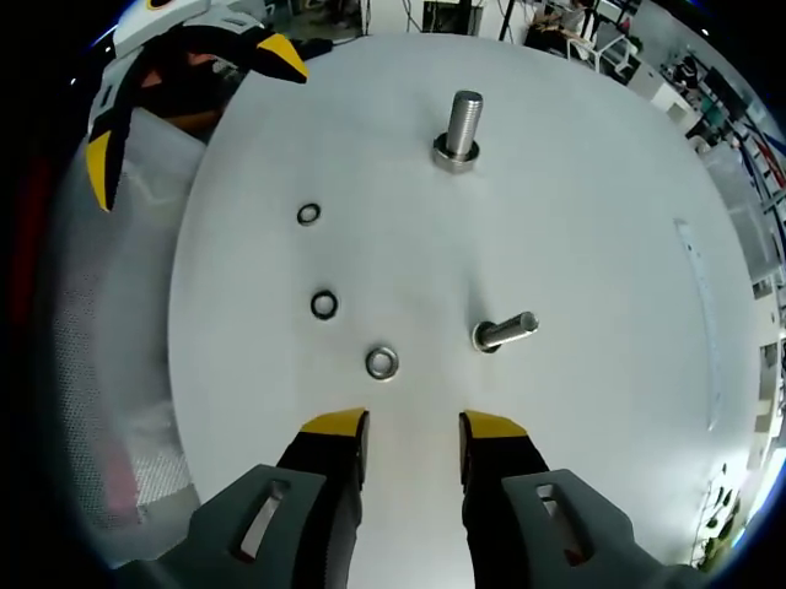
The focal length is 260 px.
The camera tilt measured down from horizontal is 74 deg.
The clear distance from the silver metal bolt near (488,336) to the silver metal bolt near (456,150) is 4.3 inches.
